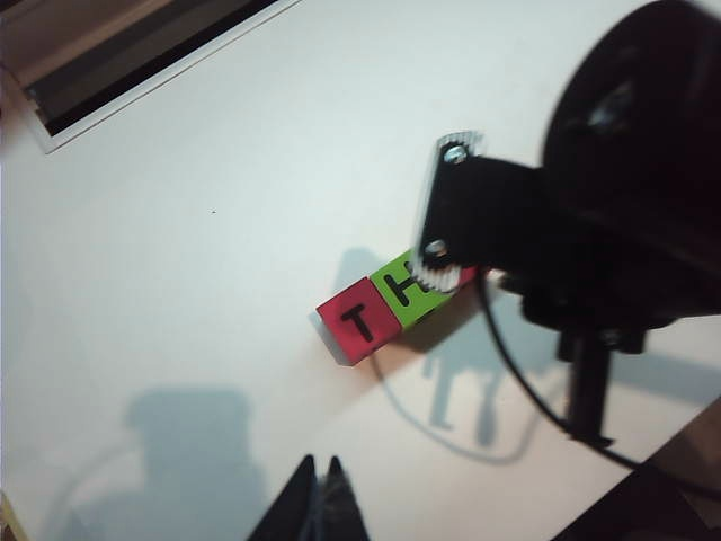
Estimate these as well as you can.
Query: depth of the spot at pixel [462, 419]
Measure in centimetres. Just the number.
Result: 43.4
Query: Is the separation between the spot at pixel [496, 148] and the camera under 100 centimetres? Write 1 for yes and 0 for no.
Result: 1
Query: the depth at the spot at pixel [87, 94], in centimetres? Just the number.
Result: 52.6
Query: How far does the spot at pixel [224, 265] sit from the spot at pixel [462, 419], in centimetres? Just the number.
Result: 25.4
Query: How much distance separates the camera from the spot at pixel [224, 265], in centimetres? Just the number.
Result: 47.5
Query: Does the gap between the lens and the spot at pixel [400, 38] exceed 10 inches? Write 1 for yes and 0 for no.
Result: 1
